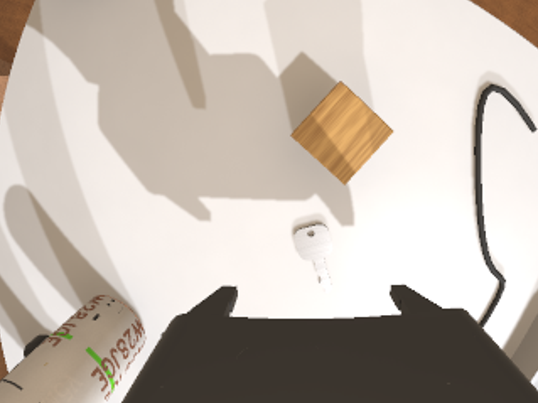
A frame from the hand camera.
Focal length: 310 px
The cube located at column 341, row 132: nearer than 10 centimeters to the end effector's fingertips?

yes

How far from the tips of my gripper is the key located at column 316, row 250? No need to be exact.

approximately 4 centimeters

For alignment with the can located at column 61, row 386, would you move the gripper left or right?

left

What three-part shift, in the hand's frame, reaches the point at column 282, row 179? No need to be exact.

left 2 centimeters, up 5 centimeters, forward 4 centimeters

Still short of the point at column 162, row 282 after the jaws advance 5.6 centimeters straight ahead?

no

